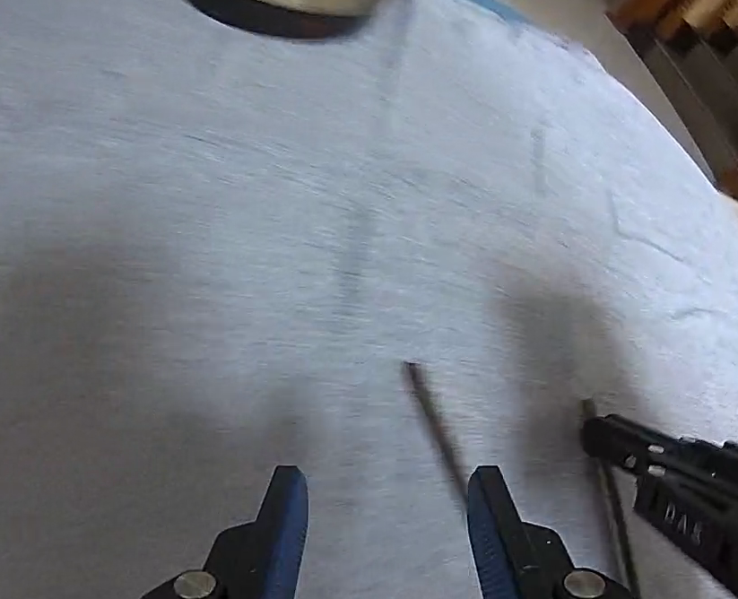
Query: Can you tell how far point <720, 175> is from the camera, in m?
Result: 2.029 metres
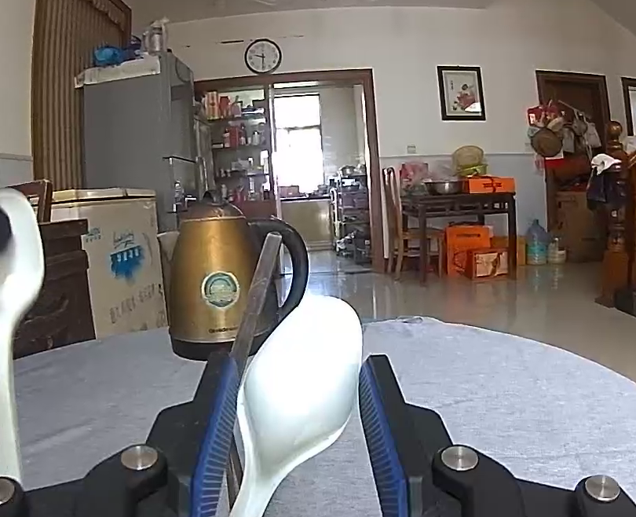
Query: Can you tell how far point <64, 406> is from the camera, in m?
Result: 0.489 metres
